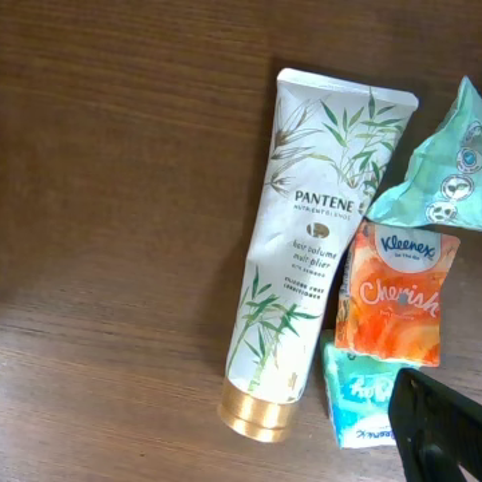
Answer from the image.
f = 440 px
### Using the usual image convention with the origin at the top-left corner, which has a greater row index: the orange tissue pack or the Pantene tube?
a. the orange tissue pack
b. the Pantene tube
a. the orange tissue pack

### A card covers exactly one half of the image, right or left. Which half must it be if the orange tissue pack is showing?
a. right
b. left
b. left

